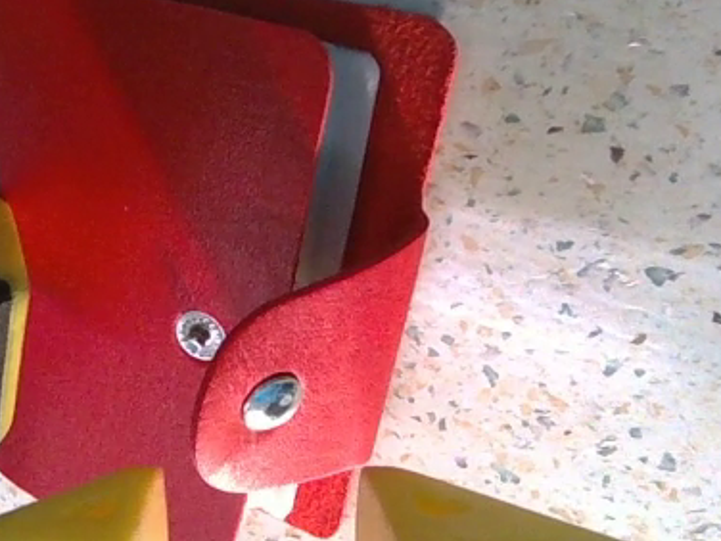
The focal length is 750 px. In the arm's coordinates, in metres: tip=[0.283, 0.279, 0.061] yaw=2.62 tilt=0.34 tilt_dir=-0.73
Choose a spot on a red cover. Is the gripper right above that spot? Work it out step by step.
Red cover: at (142, 104)
Where the gripper would land: (306, 409)
Gap right in the picture ≈ -0.030 m
Gap up in the picture ≈ 0.042 m
Picture right, in the arm's axes = (cos(yaw), sin(yaw)) = (cos(2.62), sin(2.62)) = (-0.867, 0.498)
Picture up, in the arm's axes = (-sin(yaw), cos(yaw)) = (-0.498, -0.867)
Move = gap right × picture right + gap up × picture up = -0.030 × (-0.867, 0.498) + 0.042 × (-0.498, -0.867) = (0.005, -0.051) m
New position = tip + move = (0.283, 0.279) + (0.005, -0.051) = (0.288, 0.228) m
Length of the move = √(0.005² + (-0.051)²) = 0.051 m
Lined up (within 0.02 m)? 0.051 ≥ 0.02, so no
